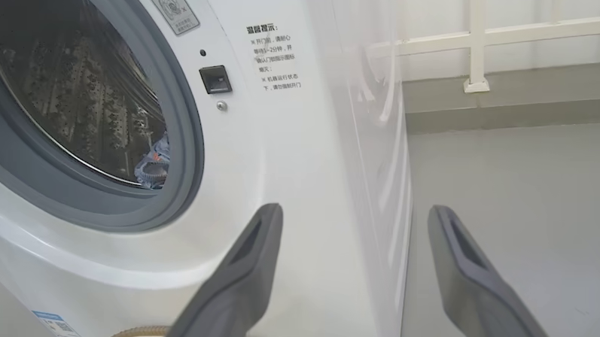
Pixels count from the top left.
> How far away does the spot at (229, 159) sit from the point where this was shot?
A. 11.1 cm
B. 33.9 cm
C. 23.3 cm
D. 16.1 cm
B
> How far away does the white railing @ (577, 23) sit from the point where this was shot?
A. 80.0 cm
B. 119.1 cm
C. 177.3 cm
A
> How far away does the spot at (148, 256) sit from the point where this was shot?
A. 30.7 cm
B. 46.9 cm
B
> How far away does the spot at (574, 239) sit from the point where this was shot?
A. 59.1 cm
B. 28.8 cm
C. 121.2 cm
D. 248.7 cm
A
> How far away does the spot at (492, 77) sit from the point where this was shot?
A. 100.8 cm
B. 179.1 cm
A
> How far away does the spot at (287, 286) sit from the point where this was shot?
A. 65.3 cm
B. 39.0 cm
B
